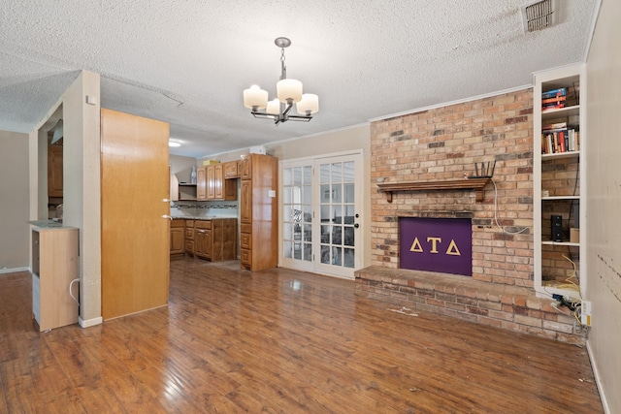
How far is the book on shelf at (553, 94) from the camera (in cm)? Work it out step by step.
Edges: (541, 95), (566, 92)
Physical span ≈ 23.4 cm
Span in pixels = √((566 − 541)² + (95 − 92)²) = 25 px
Focal length ≈ 300 px
Distance from the camera = focal length × physical span ÷ span in pixels = 300 × 23.4 ÷ 25 = 280.8 cm
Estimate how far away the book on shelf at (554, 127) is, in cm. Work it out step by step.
Edges: (541, 128), (567, 125)
Physical span ≈ 24.3 cm
Span in pixels = √((567 − 541)² + (128 − 125)²) = 26 px
Distance from the camera = focal length × physical span ÷ span in pixels = 300 × 24.3 ÷ 26 = 280.4 cm
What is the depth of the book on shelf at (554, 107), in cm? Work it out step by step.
Edges: (541, 108), (564, 105)
Physical span ≈ 22.2 cm
Span in pixels = √((564 − 541)² + (108 − 105)²) = 23 px
Distance from the camera = focal length × physical span ÷ span in pixels = 300 × 22.2 ÷ 23 = 289.6 cm
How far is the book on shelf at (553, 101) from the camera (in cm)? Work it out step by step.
Edges: (541, 101), (565, 101)
Physical span ≈ 22.7 cm
Span in pixels = 565 − 541 = 24 px
Distance from the camera = focal length × physical span ÷ span in pixels = 300 × 22.7 ÷ 24 = 283.8 cm
